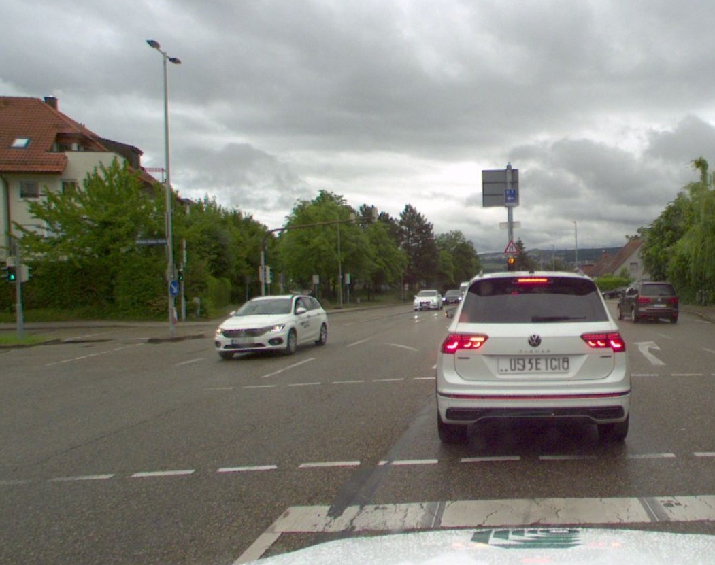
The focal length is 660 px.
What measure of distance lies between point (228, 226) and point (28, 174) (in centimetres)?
1747

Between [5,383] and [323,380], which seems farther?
[5,383]

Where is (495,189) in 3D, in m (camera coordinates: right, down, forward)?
(7.71, -5.02, 35.25)

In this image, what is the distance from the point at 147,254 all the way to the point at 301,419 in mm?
33484

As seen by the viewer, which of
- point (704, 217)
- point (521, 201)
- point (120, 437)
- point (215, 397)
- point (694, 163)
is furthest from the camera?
point (694, 163)

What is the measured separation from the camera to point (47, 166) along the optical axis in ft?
150

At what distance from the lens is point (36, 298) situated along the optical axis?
128ft

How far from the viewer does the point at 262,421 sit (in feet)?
27.2

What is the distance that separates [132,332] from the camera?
105ft

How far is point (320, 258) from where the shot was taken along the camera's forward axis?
202 ft

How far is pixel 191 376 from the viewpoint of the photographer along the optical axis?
45.6ft

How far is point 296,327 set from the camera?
17.5 metres

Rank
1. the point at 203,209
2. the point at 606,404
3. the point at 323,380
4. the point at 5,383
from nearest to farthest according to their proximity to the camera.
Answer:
the point at 606,404 → the point at 323,380 → the point at 5,383 → the point at 203,209

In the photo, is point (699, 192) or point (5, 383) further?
point (699, 192)

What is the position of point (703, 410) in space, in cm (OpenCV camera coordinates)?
(410, 152, 712)

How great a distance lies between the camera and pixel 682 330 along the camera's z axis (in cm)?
1950

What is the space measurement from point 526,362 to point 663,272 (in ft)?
144

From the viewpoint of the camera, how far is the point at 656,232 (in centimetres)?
4467

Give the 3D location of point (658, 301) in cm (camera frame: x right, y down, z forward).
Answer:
(1116, 73, 2259)

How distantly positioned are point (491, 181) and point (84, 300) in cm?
2204

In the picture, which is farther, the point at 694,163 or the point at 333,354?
the point at 694,163

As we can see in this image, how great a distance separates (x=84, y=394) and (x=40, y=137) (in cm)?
4008

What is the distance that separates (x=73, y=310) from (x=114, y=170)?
7.78m
